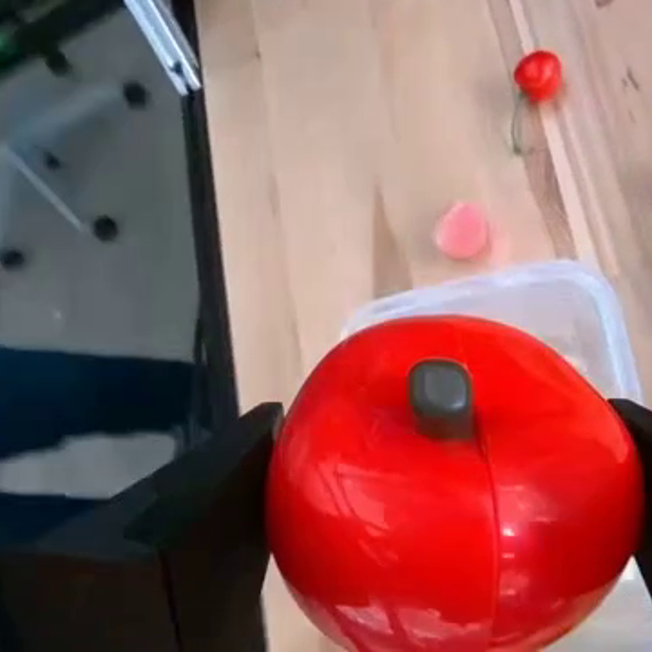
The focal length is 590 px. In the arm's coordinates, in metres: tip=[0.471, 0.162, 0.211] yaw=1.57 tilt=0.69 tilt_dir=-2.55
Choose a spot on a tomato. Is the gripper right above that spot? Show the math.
Tomato: pixel (453, 480)
Going straight down, the gripper lands at: (451, 428)
Error right in the picture ~ 0.011 m
Error up in the picture ~ -0.008 m
Picture right, in the arm's axes = (cos(yaw), sin(yaw)) = (cos(1.57), sin(1.57)) = (0.001, 1.000)
Picture up, in the arm's axes = (-sin(yaw), cos(yaw)) = (-1.000, 0.001)
Move = error right * picture right + error up * picture up = 0.011 * (0.001, 1.000) + (-0.008) * (-1.000, 0.001) = (0.008, 0.011) m
Goal = tip + move = (0.471, 0.162) + (0.008, 0.011) = (0.479, 0.173) m
Distance to move = sqrt(0.008**2 + 0.011**2) = 0.014 m
Lined up (within 0.02 m)? 0.014 < 0.02, so yes
